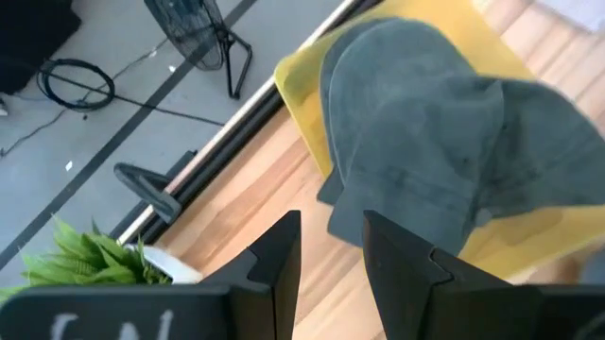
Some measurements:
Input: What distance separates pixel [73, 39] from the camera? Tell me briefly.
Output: Close to 1745 mm.
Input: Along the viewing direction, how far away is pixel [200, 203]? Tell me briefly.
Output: 359 mm from the camera.
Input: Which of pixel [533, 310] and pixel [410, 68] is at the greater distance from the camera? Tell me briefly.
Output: Pixel [410, 68] is deeper.
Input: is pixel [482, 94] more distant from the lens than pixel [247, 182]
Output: no
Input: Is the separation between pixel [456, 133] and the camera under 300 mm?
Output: yes
